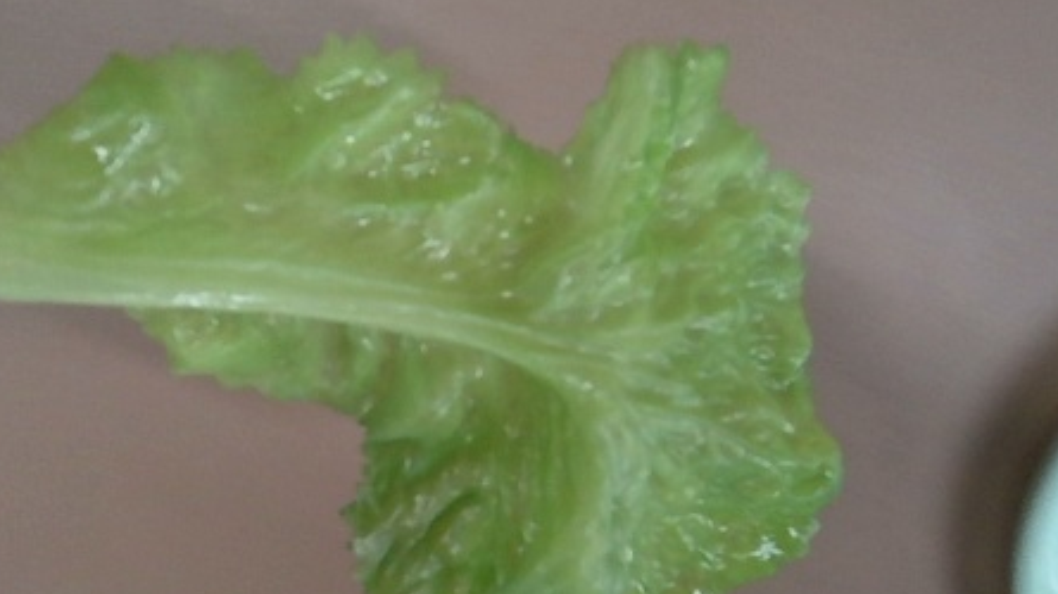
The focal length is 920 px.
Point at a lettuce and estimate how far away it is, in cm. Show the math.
Location: (464, 402)
Endpoints: (157, 55), (791, 556)
Apparent span = sqrt((791 - 157)^2 + (556 - 55)^2) = 808 px
Physical span: about 13.8 cm
Depth = focal length * physical span / apparent span = 920 * 13.8 / 808 = 15.7 cm
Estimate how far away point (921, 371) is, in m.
0.317
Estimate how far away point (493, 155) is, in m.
0.151
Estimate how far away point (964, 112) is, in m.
0.289
